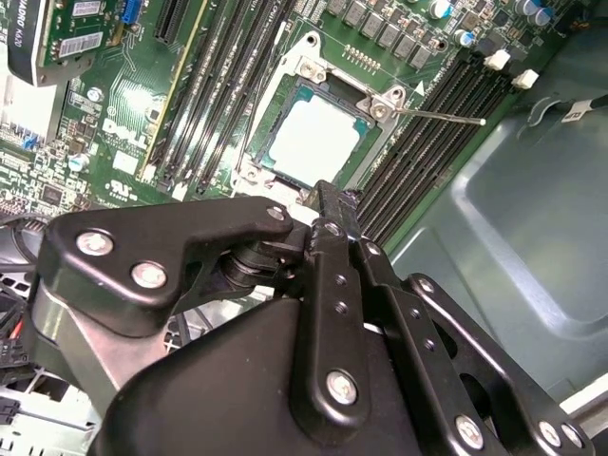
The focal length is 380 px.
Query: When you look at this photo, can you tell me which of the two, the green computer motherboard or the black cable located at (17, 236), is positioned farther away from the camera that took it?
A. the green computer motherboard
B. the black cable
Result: B
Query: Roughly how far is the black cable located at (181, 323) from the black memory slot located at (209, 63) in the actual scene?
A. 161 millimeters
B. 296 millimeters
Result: A
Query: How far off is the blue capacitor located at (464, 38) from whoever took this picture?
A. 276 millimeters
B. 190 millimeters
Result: B
